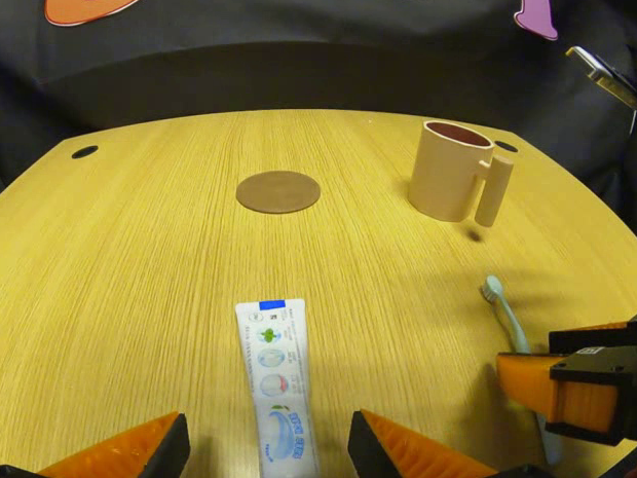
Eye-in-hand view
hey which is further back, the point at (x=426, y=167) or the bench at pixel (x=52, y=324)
The farther one is the point at (x=426, y=167).
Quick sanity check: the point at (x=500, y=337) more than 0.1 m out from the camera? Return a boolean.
True
